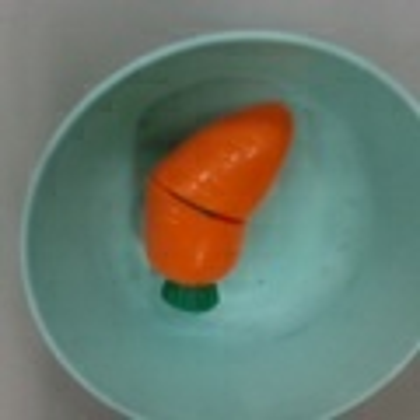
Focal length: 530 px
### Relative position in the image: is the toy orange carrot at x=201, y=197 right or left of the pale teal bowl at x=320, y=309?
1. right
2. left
2

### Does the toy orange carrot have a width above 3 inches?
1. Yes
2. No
2

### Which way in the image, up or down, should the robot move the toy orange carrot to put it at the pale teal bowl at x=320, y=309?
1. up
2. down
2

